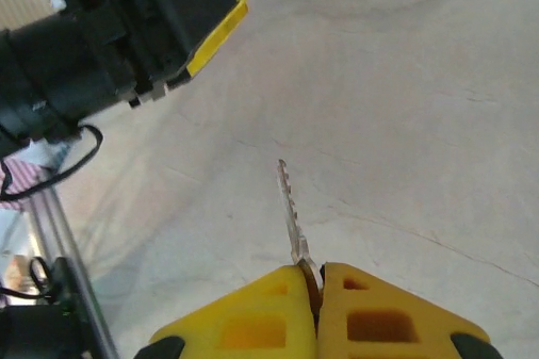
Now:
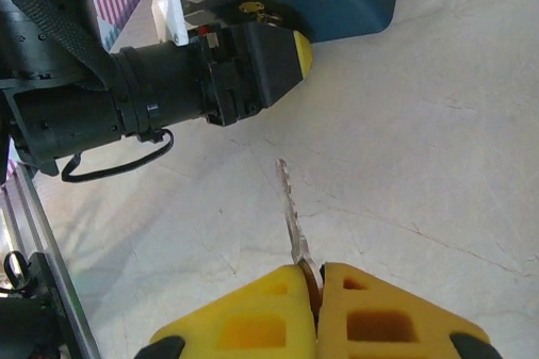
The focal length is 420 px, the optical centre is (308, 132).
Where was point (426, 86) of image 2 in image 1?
[442, 77]
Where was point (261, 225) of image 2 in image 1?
[271, 232]
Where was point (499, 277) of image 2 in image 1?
[530, 295]
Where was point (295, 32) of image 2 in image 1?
moved
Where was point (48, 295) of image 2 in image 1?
[71, 301]
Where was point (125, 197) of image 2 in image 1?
[138, 201]
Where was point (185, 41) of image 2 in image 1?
moved
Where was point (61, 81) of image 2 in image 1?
moved
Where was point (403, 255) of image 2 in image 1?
[422, 267]
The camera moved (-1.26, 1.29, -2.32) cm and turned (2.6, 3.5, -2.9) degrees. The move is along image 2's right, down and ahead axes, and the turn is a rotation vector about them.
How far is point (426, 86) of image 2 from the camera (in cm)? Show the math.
In image 1: (442, 77)
Lens distortion: small
With the camera's turn undone = (442, 77) rotated by (-2.6, -3.5, 2.9) degrees = (416, 103)
Disparity in y = 103 - 86 = 17 px
Pixels from centre = 103 - 132 = -29 px
Depth = (focal length × move down - pixels from centre × move ahead) / disparity = (420 × 1.29 - (-29) × (-2.32)) / 17 = (541.8 - 67.28) / 17 = 474.52 / 17 = 27.9 cm
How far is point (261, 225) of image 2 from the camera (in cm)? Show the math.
In image 1: (271, 232)
Lens distortion: small
With the camera's turn undone = (271, 232) rotated by (-2.6, -3.5, 2.9) degrees = (239, 251)
Disparity in y = 251 - 225 = 26 px
Pixels from centre = 251 - 132 = 119 px
Depth = (focal length × move down - pixels from centre × move ahead) / disparity = (420 × 1.29 - 119 × (-2.32)) / 26 = (541.8 - (-276.08)) / 26 = 817.88 / 26 = 31.5 cm
